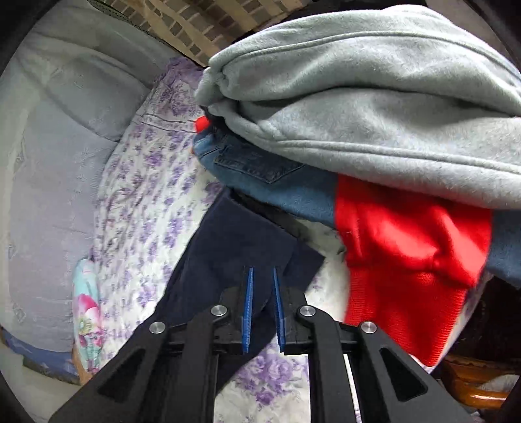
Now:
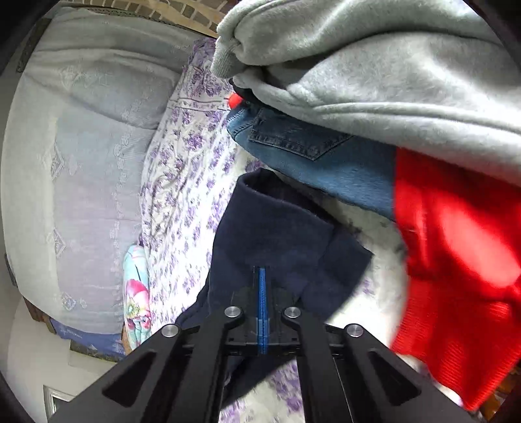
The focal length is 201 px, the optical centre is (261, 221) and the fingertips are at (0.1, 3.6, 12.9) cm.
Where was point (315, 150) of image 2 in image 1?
[272, 175]
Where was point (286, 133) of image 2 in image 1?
[247, 159]
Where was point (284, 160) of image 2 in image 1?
[245, 182]
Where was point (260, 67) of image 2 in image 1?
[237, 101]
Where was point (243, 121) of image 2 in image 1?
[209, 145]
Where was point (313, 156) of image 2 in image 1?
[270, 179]
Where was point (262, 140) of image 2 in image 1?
[226, 164]
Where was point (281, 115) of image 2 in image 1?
[245, 144]
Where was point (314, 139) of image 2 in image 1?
[271, 166]
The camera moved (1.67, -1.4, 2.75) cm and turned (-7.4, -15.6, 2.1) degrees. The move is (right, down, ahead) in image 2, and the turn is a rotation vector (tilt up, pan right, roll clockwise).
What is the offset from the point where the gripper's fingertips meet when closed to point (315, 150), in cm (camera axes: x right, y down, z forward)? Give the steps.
In image 1: (272, 175)
Lens distortion: too large to triangulate
Estimated depth ≈ 14.4 cm
Right of the camera ≈ 4.1 cm
Down from the camera ≈ -5.5 cm
From the fingertips = (right, down, depth) − fingertips = (4.1, -5.5, 14.4) − (0.1, 3.6, 12.9) = (4.0, -9.1, 1.5) cm
If I closed now, would that point be between the fingertips? no
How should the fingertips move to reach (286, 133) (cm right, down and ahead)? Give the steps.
In image 1: (247, 159)
Lens distortion: too large to triangulate
Estimated depth ≈ 17.2 cm
Right of the camera ≈ 2.3 cm
Down from the camera ≈ -8.1 cm
From the fingertips = (right, down, depth) − fingertips = (2.3, -8.1, 17.2) − (0.1, 3.6, 12.9) = (2.2, -11.7, 4.3) cm
If I closed now, would that point be between the fingertips? no
